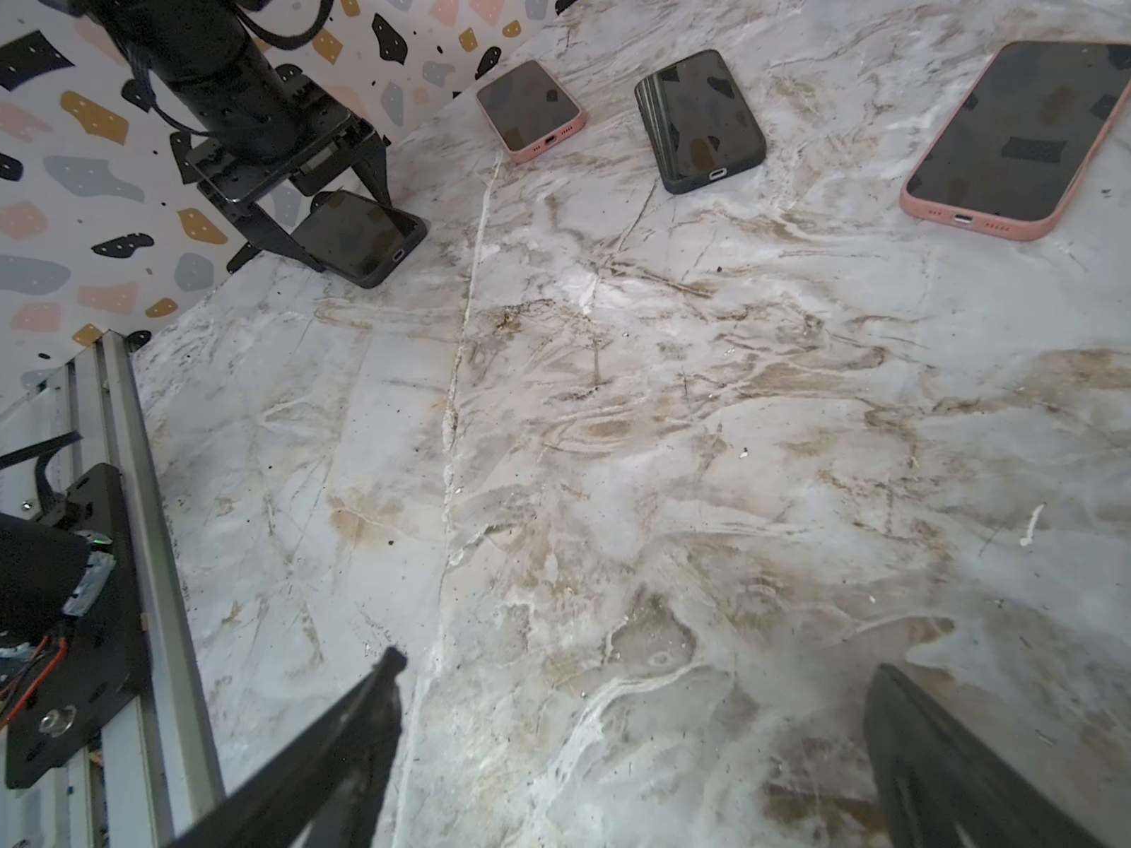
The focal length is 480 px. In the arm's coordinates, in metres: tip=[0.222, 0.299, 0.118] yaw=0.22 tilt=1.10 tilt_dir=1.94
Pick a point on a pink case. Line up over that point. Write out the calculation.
Pink case: at (1023, 231)
Going straight down, the gripper lands at: (709, 727)
Offset right in the picture ≈ 0.179 m
Offset up in the picture ≈ 0.193 m
Picture right, in the arm's axes = (cos(yaw), sin(yaw)) = (cos(0.22), sin(0.22)) = (0.976, 0.218)
Picture up, in the arm's axes = (-sin(yaw), cos(yaw)) = (-0.218, 0.976)
Move = offset right × picture right + offset up × picture up = 0.179 × (0.976, 0.218) + 0.193 × (-0.218, 0.976) = (0.133, 0.227) m
New position = tip + move = (0.222, 0.299) + (0.133, 0.227) = (0.355, 0.526) m
Distance to move = √(0.133² + 0.227²) = 0.263 m
Already lined up (within 0.02 m)? 0.263 ≥ 0.02, so no
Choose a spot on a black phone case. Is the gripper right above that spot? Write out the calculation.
Black phone case: at (679, 184)
Going straight down, the gripper lands at: (709, 727)
Offset right in the picture ≈ 0.014 m (measured parallel to the ground, though from here the point appears left of the landing spot)
Offset up in the picture ≈ 0.303 m
Picture right, in the arm's axes = (cos(yaw), sin(yaw)) = (cos(0.22), sin(0.22)) = (0.976, 0.218)
Picture up, in the arm's axes = (-sin(yaw), cos(yaw)) = (-0.218, 0.976)
Move = offset right × picture right + offset up × picture up = 0.014 × (0.976, 0.218) + 0.303 × (-0.218, 0.976) = (-0.052, 0.299) m
New position = tip + move = (0.222, 0.299) + (-0.052, 0.299) = (0.170, 0.598) m
Distance to move = √((-0.052)² + 0.299²) = 0.303 m
Lined up (within 0.02 m)? 0.303 ≥ 0.02, so no
